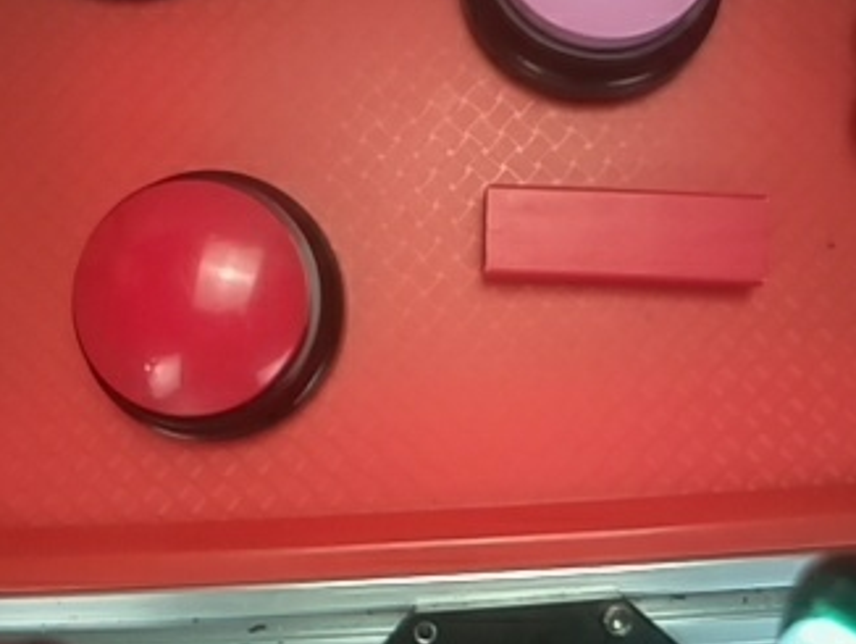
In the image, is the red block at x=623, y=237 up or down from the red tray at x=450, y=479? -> up
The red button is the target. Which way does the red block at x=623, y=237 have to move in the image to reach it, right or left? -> left
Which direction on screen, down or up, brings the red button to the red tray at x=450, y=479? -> down
